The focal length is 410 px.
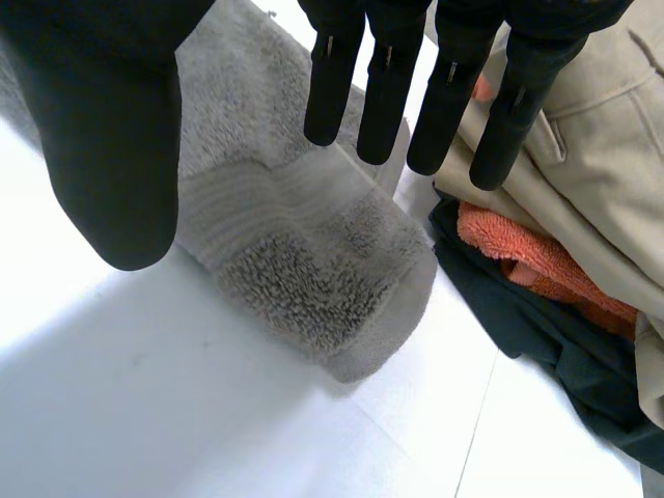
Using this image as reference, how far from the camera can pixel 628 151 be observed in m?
0.167

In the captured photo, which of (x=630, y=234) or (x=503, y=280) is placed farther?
(x=503, y=280)

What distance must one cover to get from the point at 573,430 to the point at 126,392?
0.841ft

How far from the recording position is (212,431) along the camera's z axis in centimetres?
14.5

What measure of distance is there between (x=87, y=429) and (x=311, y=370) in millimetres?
85

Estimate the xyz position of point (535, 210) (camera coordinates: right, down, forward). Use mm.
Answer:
(104, -18, 203)

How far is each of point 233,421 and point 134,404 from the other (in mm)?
36

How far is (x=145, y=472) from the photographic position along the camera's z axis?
129 millimetres

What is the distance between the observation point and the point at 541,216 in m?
0.203

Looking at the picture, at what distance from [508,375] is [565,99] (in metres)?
0.156

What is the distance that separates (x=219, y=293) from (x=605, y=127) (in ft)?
0.573

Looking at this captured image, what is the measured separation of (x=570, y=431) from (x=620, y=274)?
0.386 ft

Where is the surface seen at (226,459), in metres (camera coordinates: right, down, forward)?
(-0.036, 0.075, 0.144)

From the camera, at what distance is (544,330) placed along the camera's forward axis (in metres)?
0.251

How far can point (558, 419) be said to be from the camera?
9.76 inches

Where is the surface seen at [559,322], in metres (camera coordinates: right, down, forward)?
(0.140, 0.046, 0.246)

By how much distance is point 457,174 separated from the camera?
0.224m

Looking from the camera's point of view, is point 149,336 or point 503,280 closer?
point 149,336

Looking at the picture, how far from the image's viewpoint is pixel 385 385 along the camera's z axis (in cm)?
19.5

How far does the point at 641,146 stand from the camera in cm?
16.6
